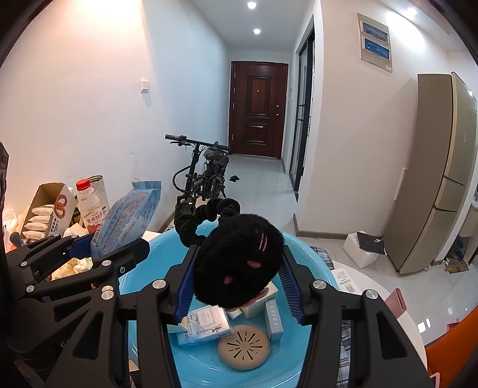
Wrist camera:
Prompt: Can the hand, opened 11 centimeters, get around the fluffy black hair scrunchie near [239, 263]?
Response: Yes

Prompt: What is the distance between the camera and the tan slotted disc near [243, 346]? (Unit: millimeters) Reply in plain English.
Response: The camera sees the tan slotted disc near [243, 346] at a depth of 213 millimeters.

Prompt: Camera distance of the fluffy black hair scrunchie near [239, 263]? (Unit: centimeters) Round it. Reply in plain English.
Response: The camera sees the fluffy black hair scrunchie near [239, 263] at a depth of 9 centimeters.

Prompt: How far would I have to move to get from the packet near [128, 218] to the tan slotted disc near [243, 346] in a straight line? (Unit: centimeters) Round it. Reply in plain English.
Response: The segment joining the packet near [128, 218] and the tan slotted disc near [243, 346] has a length of 24 centimeters.

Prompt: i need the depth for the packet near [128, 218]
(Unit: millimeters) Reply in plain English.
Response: The estimated depth of the packet near [128, 218] from the camera is 126 millimeters.

